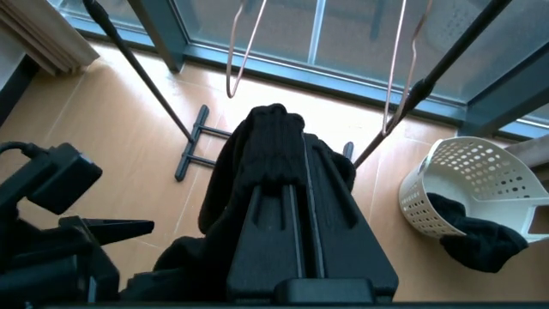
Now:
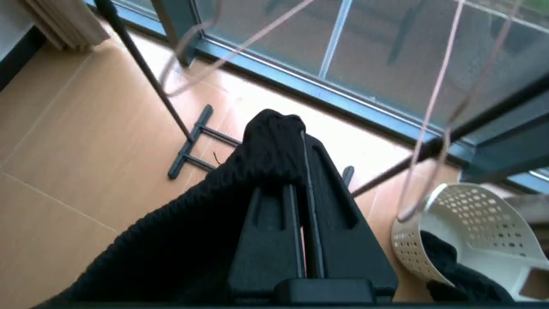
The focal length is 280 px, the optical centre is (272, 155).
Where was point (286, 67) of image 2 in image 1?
[274, 58]
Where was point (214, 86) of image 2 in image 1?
[206, 87]
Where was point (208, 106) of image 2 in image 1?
[204, 106]
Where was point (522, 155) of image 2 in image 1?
[510, 102]
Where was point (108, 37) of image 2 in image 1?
[98, 56]
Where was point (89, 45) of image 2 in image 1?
[80, 66]
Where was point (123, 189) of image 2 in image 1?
[133, 198]
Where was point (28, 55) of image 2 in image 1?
[23, 85]
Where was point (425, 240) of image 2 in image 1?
[432, 201]
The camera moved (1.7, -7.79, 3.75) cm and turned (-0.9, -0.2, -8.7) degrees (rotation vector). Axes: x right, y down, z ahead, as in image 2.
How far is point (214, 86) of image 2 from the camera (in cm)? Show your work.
In image 1: (206, 87)
Lens distortion: small
With the camera's turn undone = (206, 87) rotated by (0.9, 0.2, 8.7) degrees = (218, 73)
Shift in y = 73 - 86 = -13 px
Pixels from centre = 73 - 155 = -82 px
Depth = (focal length * move down - pixels from centre * move ahead) / shift = (280 * (-7.79) - (-82) * 3.75) / (-13) = (-2181.2 - (-307.5)) / (-13) = -1873.7 / (-13) = 144.1 cm
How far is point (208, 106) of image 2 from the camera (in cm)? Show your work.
In image 1: (204, 106)
Lens distortion: small
With the camera's turn undone = (204, 106) rotated by (0.9, 0.2, 8.7) degrees = (213, 92)
Shift in y = 92 - 106 = -14 px
Pixels from centre = 92 - 155 = -63 px
Depth = (focal length * move down - pixels from centre * move ahead) / shift = (280 * (-7.79) - (-63) * 3.75) / (-14) = (-2181.2 - (-236.25)) / (-14) = -1944.95 / (-14) = 138.9 cm
